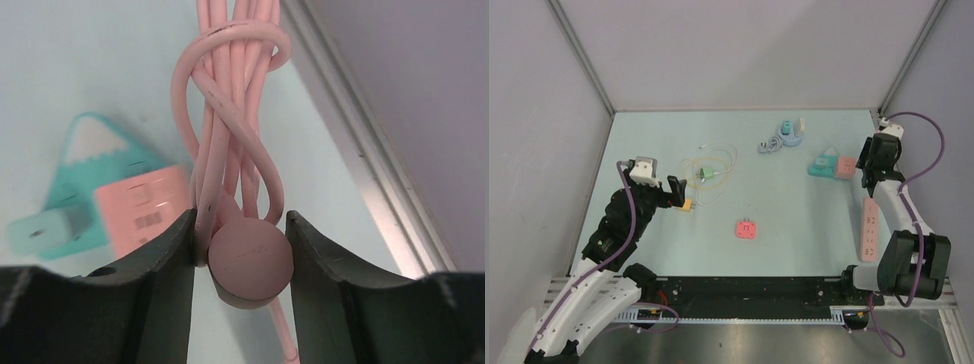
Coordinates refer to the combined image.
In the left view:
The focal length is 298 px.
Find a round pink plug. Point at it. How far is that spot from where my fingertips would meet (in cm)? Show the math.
Where the fingertips would meet: pixel (243, 218), depth ≈ 14.9 cm
Round pink plug: pixel (250, 258), depth ≈ 11.5 cm
Ahead = object depth - fingertip depth = 11.5 - 14.9 = -3.4 cm
Right of the fingertips ≈ 0.3 cm
Down from the fingertips ≈ 1.2 cm
Distance = √(ahead² + right² + down²) = √((-3.4)² + 0.3² + 1.2²) = 3.6 cm
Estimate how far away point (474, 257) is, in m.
0.300
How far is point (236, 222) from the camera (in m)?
0.122
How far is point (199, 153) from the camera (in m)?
0.131
